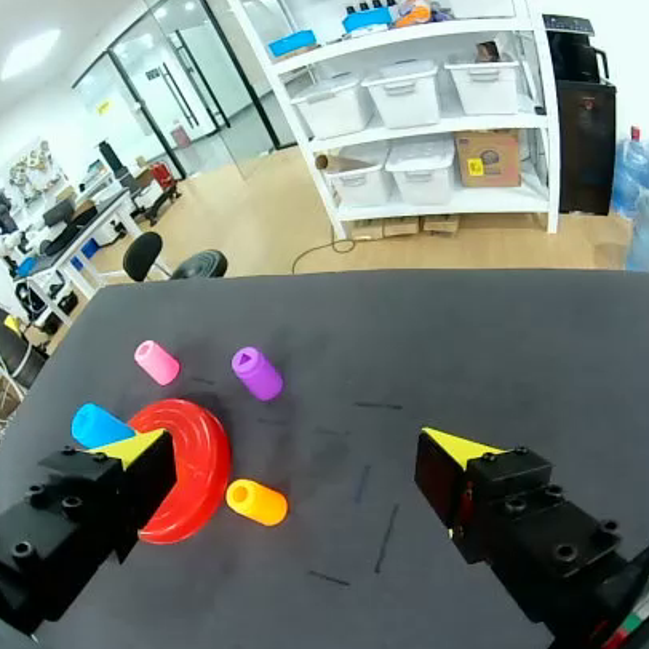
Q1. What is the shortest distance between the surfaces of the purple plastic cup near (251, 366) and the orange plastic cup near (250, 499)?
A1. 10.6cm

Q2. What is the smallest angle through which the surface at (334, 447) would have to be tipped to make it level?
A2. 0°

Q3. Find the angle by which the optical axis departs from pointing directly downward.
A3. 46°

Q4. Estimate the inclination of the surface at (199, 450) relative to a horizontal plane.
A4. 2°

